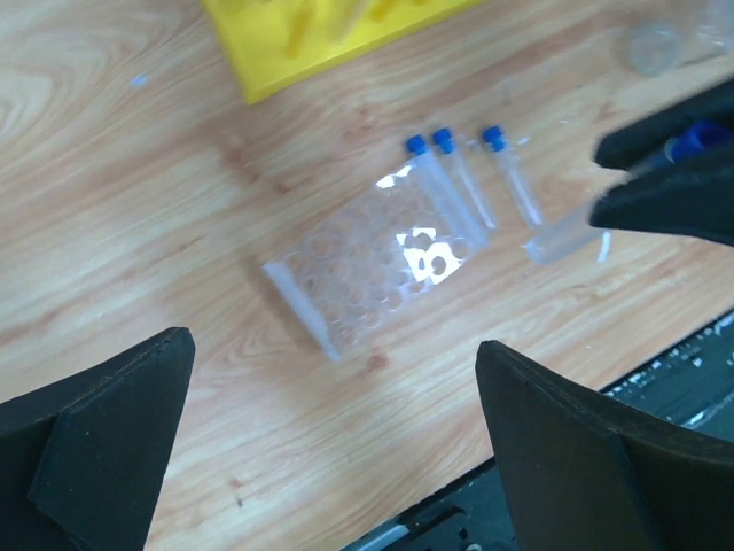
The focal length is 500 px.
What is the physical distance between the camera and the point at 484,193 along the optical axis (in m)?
0.374

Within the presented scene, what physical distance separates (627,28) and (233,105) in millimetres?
310

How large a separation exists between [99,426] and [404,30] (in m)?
0.326

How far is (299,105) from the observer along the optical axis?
33.2cm

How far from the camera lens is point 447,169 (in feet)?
1.187

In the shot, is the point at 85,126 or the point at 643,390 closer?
the point at 85,126

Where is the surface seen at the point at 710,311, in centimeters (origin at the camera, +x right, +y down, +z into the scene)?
(29.4, 3.1, 44.1)

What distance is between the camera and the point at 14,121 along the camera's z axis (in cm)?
28.5

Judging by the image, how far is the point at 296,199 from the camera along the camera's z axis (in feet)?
1.103

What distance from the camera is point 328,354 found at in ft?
1.150

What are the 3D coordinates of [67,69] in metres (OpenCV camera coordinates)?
(-0.184, -0.127, 0.291)

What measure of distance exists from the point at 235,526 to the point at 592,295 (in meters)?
0.324

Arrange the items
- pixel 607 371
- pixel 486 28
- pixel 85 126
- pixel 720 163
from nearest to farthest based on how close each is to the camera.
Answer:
pixel 720 163, pixel 85 126, pixel 486 28, pixel 607 371

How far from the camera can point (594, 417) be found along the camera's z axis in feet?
0.291

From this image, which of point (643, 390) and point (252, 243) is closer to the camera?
point (252, 243)

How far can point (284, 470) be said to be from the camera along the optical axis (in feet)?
1.146

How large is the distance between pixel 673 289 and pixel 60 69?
485 mm
